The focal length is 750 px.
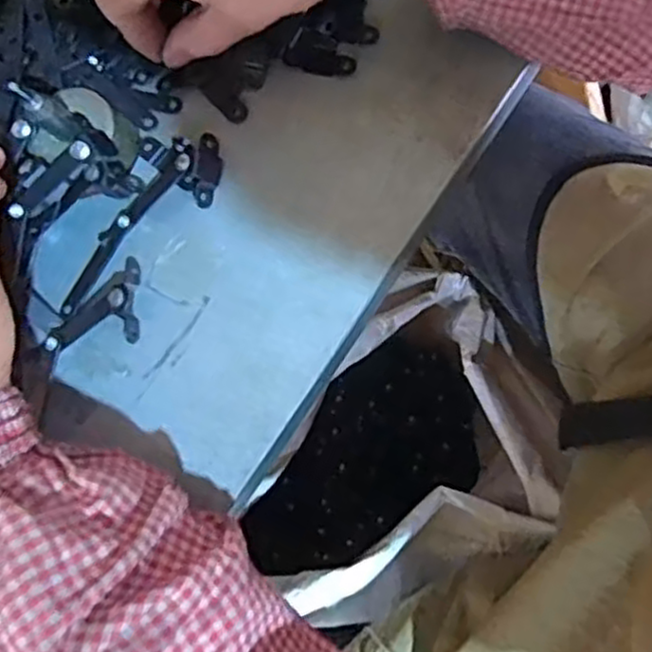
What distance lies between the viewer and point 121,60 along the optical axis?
1.150 ft

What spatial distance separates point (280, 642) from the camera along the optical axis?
29.6 cm

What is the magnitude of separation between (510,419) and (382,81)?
1.109 feet

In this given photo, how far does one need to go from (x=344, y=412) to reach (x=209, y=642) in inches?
24.52

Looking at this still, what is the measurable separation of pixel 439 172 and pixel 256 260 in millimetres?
90

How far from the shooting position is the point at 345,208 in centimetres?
33.0

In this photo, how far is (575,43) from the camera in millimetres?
302

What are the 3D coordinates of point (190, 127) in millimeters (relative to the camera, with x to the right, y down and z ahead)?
(-62, -94, 346)

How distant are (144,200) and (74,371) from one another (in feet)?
0.258

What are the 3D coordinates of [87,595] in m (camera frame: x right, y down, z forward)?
(-0.070, 0.078, 0.247)

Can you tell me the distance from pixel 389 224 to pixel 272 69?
9.3 centimetres

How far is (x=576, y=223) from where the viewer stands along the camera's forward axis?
492mm

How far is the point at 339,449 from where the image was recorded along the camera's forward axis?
88.8cm

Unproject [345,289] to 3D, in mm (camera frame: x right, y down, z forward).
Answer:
(9, -17, 326)

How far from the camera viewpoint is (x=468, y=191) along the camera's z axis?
0.534m

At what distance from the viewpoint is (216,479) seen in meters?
0.324

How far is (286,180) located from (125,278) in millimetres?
83

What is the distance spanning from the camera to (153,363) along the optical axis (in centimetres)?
33.3
